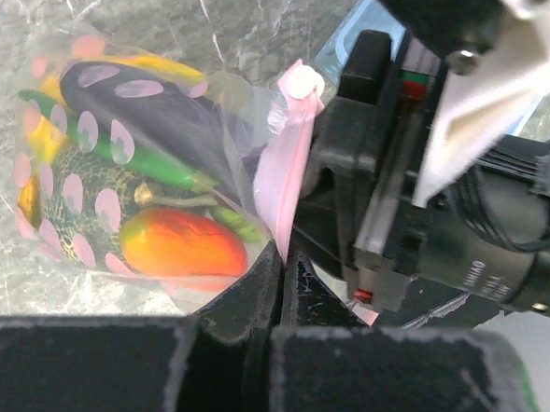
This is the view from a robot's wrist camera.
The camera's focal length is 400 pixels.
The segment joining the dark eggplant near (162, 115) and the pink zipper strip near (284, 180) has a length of 13 cm.
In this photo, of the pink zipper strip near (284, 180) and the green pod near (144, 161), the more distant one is the green pod.
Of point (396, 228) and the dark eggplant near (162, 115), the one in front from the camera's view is point (396, 228).
